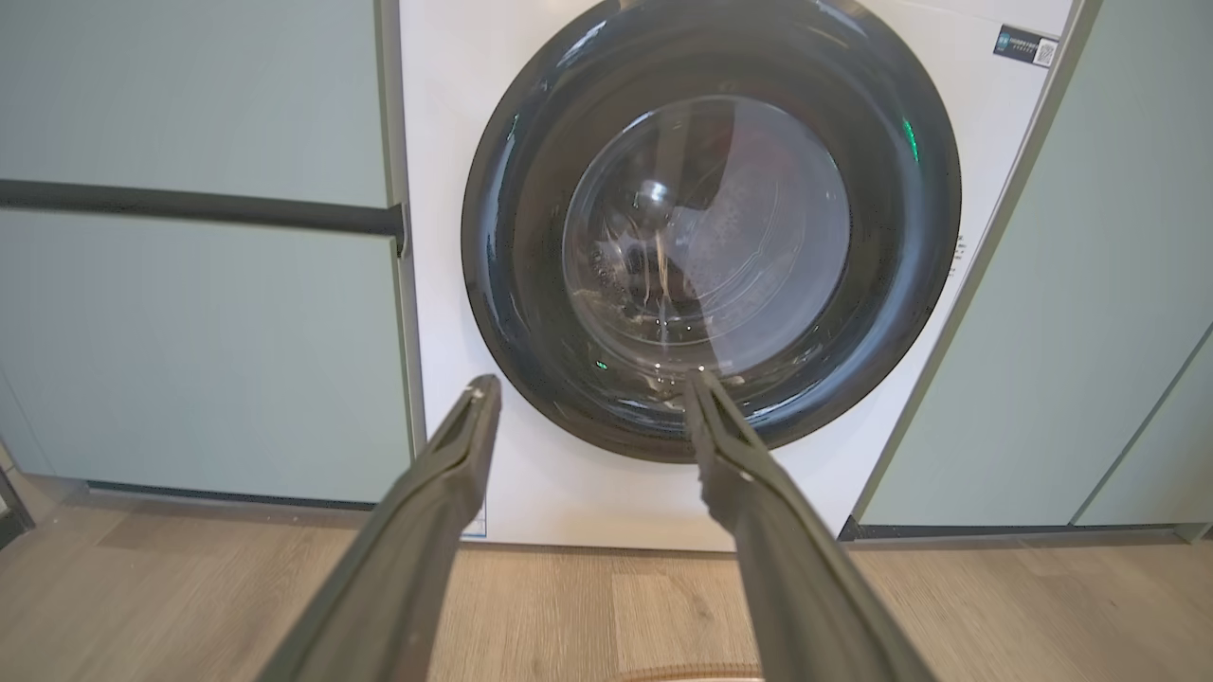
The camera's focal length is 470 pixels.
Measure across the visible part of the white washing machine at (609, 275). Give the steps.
Actual size ~ 60.3 cm
Edges: (415, 275), (964, 275)
Size in the image = 964 - 415 = 549 px
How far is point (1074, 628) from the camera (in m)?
0.671
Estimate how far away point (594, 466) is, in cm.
61.0
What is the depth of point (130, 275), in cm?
47.7
